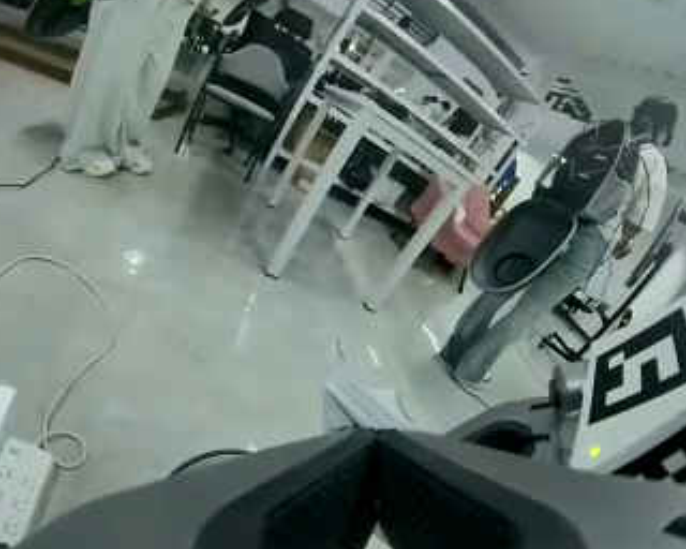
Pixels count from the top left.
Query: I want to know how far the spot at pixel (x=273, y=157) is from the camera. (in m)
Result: approx. 2.5 m
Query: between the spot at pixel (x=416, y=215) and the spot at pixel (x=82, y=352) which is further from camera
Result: the spot at pixel (x=416, y=215)
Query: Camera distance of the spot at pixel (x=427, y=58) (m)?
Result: approx. 2.2 m
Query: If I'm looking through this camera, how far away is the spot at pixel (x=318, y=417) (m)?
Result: approx. 0.9 m
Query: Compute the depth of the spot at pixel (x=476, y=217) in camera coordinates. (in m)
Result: approx. 2.6 m
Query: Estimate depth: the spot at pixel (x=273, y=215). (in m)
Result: approx. 1.8 m
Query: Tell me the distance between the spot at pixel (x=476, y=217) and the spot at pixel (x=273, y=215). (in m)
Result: approx. 1.7 m
